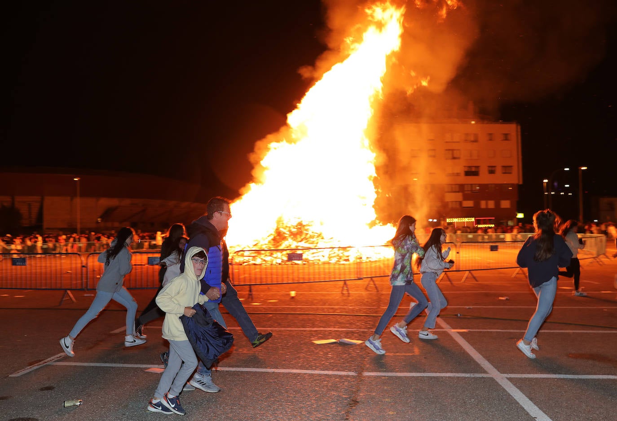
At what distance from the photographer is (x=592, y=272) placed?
15.9m

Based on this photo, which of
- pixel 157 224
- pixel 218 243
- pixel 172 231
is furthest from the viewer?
pixel 157 224

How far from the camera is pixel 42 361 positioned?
5859 mm

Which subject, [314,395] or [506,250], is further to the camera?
[506,250]

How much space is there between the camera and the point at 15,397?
4.58 m

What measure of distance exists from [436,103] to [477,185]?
39.0ft

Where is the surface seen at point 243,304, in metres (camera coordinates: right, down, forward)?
(-1.32, 1.93, 10.23)

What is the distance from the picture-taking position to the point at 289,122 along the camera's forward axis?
2086 cm

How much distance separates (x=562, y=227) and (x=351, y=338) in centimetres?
609

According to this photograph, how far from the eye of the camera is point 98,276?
667 inches

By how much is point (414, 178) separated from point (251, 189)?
40262mm

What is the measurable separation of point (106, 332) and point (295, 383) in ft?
13.0

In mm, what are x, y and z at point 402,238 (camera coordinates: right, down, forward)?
(1210, 361, 6457)

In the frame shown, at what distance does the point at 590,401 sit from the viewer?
14.1ft

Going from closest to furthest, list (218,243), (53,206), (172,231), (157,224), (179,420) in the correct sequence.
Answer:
(179,420) < (218,243) < (172,231) < (53,206) < (157,224)

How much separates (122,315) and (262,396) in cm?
536

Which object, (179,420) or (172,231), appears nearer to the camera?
(179,420)

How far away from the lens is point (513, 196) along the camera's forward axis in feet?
217

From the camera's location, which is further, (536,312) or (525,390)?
(536,312)

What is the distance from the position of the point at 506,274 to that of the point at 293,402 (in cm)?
1273

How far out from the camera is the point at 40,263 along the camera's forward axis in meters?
21.3

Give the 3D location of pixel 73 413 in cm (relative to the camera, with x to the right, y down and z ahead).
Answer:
(-196, 169, 420)

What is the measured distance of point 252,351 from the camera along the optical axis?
634cm
